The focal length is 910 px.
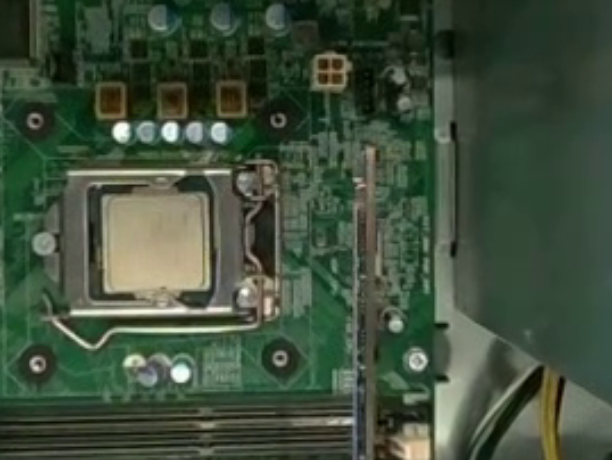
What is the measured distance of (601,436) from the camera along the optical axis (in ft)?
1.011

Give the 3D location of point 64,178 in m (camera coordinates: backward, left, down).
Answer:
(-0.278, 0.074, -0.016)

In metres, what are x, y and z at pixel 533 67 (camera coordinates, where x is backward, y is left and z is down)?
(-0.215, -0.055, -0.039)

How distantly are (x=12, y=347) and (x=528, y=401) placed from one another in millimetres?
168

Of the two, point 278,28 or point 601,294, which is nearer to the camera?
point 601,294

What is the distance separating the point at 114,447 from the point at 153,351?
3.2 centimetres

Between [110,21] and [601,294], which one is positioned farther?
[110,21]

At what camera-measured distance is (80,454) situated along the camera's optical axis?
0.281 metres

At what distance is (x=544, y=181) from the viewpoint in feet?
0.690

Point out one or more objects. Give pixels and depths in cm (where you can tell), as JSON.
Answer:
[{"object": "ram", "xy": [369, 313]}, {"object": "processor socket", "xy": [153, 244], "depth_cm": 27.6}]

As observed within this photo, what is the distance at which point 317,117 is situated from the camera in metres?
0.283

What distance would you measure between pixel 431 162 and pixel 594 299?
0.372 feet

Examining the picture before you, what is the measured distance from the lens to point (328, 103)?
0.283 m

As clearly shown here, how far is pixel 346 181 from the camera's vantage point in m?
0.286

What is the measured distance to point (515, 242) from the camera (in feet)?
0.768

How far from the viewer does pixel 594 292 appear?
0.598 ft

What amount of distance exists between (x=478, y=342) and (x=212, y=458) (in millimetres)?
95
